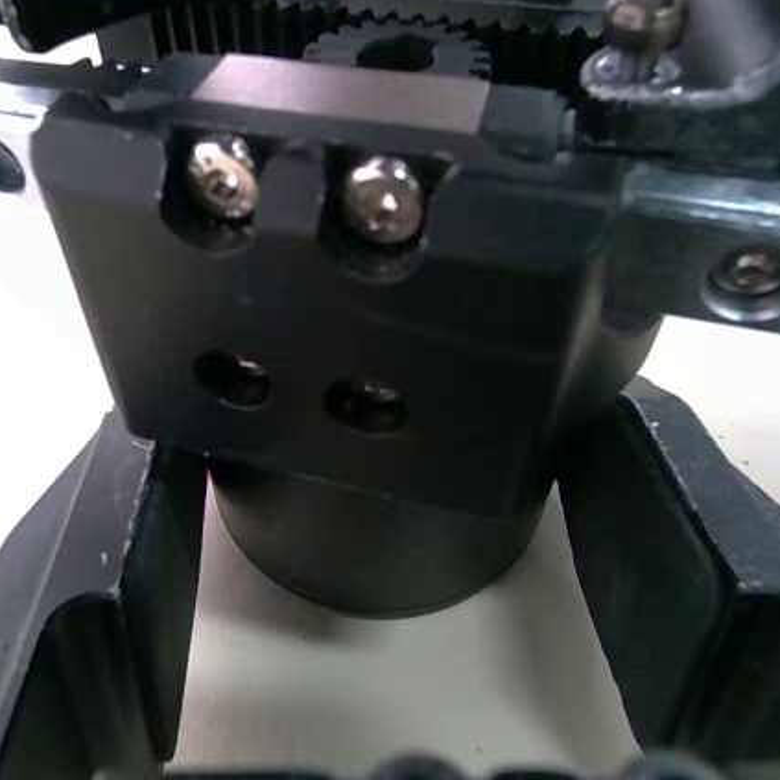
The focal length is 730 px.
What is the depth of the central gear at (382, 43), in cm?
6.0
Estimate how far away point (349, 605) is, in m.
0.09
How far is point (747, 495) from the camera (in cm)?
6.1
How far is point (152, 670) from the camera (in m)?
0.06
